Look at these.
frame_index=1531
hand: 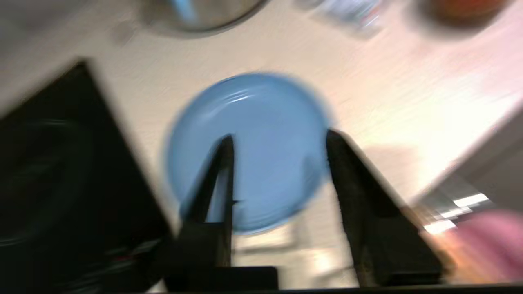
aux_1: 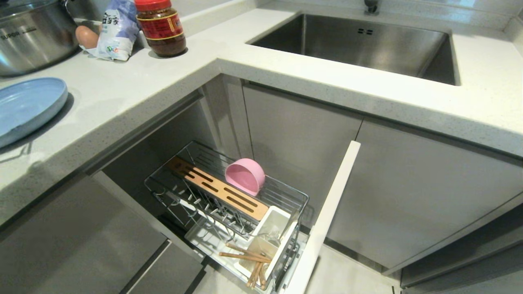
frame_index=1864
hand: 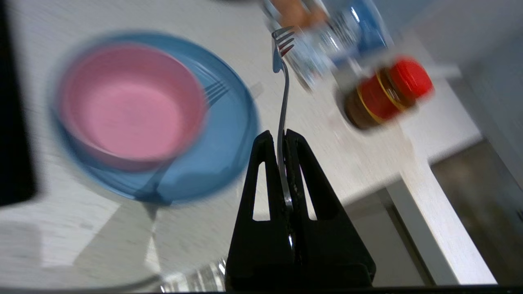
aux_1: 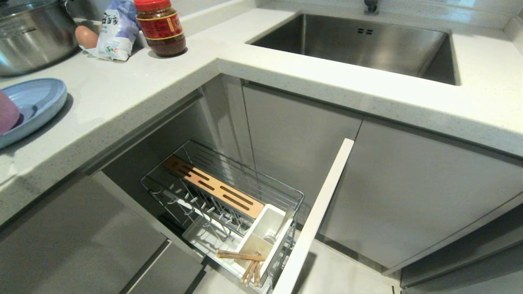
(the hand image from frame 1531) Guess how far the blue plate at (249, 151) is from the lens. approx. 339mm
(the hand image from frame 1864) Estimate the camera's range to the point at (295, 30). approx. 489mm
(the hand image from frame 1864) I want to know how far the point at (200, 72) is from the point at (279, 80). approx. 141mm
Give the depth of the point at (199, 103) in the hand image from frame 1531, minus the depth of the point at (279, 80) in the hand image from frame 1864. -78mm
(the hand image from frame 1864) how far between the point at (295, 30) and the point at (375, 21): approx. 151mm
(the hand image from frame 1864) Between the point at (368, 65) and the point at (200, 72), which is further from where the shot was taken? the point at (368, 65)
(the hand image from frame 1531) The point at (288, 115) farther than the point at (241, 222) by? approx. 50mm
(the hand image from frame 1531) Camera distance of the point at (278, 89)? approx. 366mm
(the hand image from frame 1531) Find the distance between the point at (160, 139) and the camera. approx. 395mm
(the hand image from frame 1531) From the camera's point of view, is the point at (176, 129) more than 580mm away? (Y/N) N
